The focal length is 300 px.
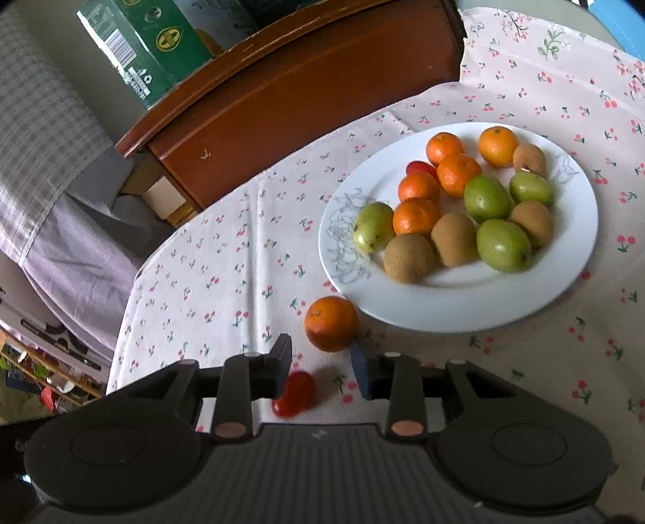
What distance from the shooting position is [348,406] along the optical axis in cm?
14.8

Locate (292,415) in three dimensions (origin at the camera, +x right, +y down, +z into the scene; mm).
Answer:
(-15, 82, 156)

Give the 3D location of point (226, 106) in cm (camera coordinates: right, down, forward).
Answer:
(-11.1, -19.8, 31.2)

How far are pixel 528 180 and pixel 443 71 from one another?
0.856ft

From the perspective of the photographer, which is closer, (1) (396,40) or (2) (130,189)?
(1) (396,40)

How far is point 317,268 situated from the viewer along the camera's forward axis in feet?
0.74

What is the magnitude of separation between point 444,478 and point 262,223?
28.8 cm

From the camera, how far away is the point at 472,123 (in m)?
0.22

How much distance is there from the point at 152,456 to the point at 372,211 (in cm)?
17.7

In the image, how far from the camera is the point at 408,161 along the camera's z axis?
0.797ft

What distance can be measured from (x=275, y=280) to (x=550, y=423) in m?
0.21

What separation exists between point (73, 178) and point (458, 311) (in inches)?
25.35

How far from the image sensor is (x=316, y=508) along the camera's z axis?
0.04 meters

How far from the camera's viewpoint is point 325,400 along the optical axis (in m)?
0.16

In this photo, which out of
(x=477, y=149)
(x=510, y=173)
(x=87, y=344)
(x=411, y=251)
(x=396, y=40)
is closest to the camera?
(x=411, y=251)

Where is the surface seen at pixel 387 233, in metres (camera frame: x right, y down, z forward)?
(0.044, -0.023, 0.185)

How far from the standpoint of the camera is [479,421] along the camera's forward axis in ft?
0.18

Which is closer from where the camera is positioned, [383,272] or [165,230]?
[383,272]

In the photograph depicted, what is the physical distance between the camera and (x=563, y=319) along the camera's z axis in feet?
0.37

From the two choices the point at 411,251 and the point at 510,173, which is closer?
the point at 411,251

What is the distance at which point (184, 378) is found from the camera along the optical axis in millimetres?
75

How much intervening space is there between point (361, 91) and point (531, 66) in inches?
8.18

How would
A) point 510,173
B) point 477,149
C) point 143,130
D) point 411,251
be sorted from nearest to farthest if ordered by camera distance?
point 411,251
point 510,173
point 477,149
point 143,130
